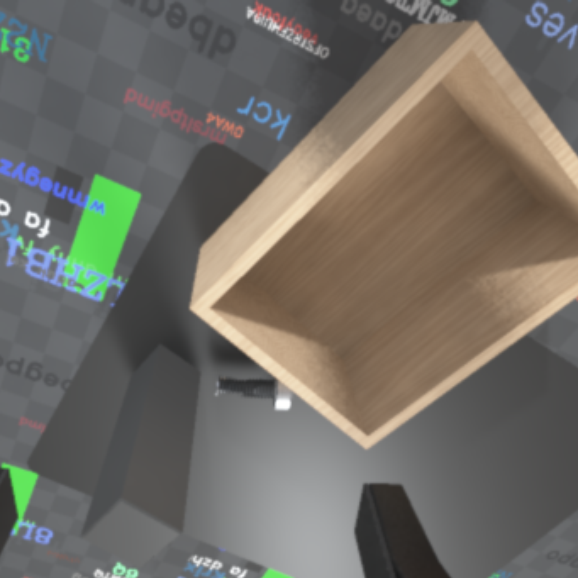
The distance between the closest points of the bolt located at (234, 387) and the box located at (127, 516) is 0.9 cm.
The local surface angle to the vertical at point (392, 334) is 0°.
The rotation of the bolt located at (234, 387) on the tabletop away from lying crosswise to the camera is 7°.
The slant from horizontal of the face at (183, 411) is 90°.
